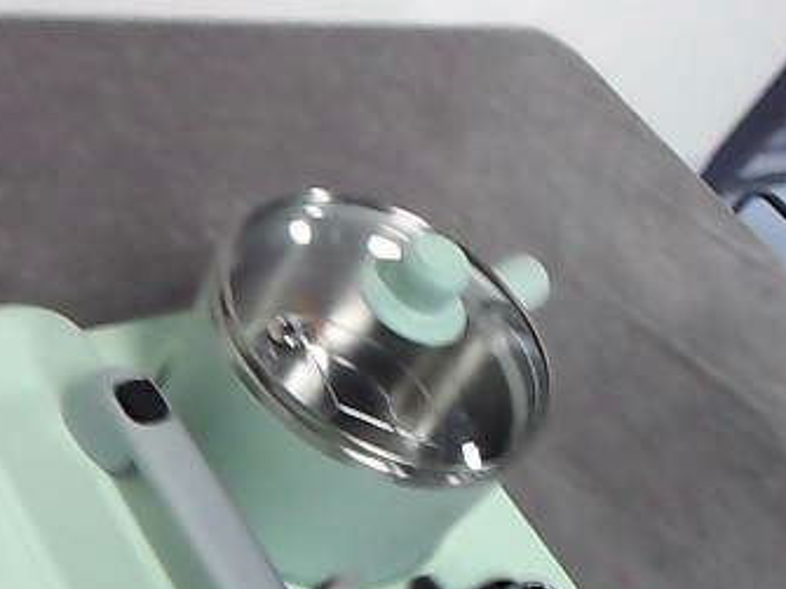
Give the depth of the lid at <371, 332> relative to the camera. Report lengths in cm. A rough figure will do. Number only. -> 44
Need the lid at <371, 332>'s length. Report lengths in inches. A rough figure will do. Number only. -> 6
